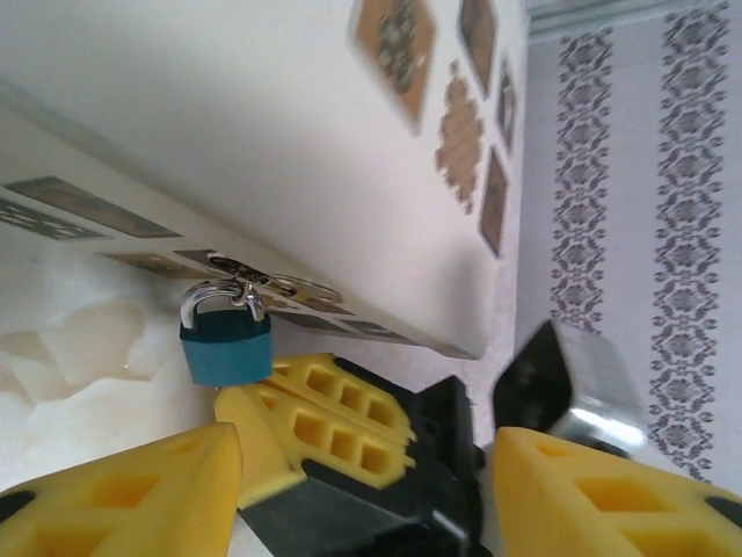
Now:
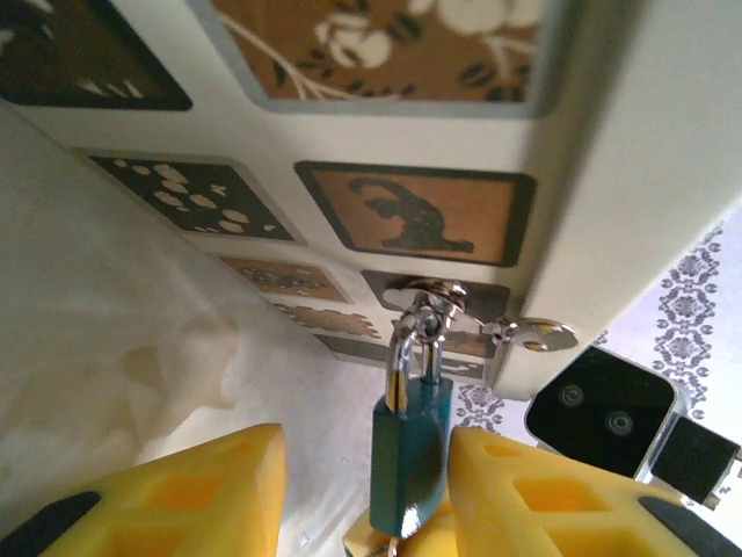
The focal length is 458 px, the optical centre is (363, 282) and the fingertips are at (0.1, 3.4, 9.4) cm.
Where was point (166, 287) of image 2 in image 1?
[40, 284]
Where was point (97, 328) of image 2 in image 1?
out of view
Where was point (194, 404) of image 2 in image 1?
[95, 374]
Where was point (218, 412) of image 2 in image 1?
[129, 383]
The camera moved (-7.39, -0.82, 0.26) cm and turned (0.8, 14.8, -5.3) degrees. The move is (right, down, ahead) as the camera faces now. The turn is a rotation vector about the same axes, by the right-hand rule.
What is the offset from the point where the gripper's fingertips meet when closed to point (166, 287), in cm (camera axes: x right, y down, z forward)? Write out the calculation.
In image 1: (40, 284)
Lens distortion: small
Corrected for the turn = (40, 284) rotated by (-0.8, -14.8, 5.3) degrees = (-181, 247)
Shift in x = -181 - 166 = -347 px
Pixels from centre = -181 - 363 = -544 px
Depth = (focal length * move right - pixels from centre * move ahead) / shift = (458 * (-7.39) - (-544) * 0.26) / (-347) = (-3384.62 - (-141.44)) / (-347) = -3243.18 / (-347) = 9.3 cm
Right of the camera = (x - centre x) * depth / focal length = (166 - 363) * 9.3 / 458 = -4.0 cm
Down from the camera = (y - centre y) * depth / focal length = (287 - 282) * 9.3 / 458 = 0.1 cm
Offset = (right, down, depth) - fingertips = (-4.0, 0.1, 9.3) - (0.1, 3.4, 9.4) = (-4.1, -3.3, -0.1) cm
Between the fingers? no
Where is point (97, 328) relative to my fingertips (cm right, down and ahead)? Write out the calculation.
In image 1: out of view, so can't triangulate
Depth by eye: about 7.7 cm
Right of the camera = (x - centre x) * depth / focal length = (97 - 363) * 7.7 / 458 = -4.5 cm
Down from the camera = (y - centre y) * depth / focal length = (328 - 282) * 7.7 / 458 = 0.8 cm
Offset = (right, down, depth) - fingertips = (-4.5, 0.8, 7.7) - (0.1, 3.4, 9.4) = (-4.6, -2.6, -1.7) cm
Between the fingers? no
